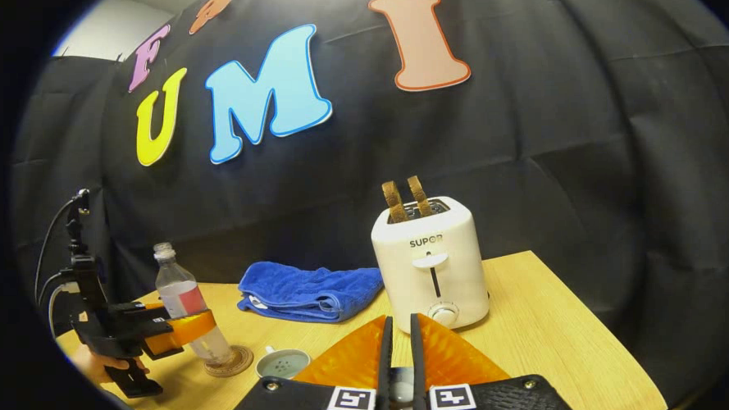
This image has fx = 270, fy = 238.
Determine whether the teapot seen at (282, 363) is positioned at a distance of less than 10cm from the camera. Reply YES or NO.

NO

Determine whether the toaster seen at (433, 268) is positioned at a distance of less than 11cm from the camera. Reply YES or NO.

NO

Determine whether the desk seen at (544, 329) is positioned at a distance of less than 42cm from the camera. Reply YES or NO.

YES

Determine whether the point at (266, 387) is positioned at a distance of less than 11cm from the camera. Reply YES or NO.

YES

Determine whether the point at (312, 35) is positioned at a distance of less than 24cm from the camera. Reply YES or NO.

NO

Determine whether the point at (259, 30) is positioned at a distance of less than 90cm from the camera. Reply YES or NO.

YES

